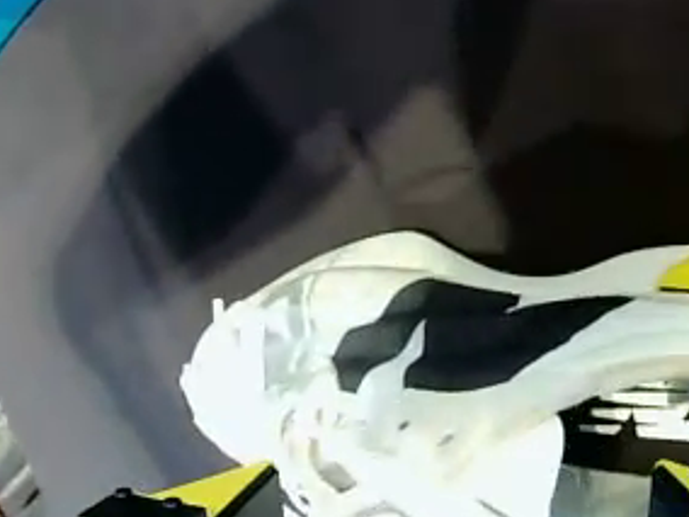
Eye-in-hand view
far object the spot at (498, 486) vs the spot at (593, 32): the spot at (593, 32)
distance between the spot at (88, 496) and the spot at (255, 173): 51.6 cm
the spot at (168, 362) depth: 34.0 cm
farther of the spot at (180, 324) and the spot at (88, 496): the spot at (88, 496)
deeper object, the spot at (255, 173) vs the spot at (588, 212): the spot at (255, 173)
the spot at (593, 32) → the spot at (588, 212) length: 7.0 cm
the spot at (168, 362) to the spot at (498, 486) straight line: 28.3 cm
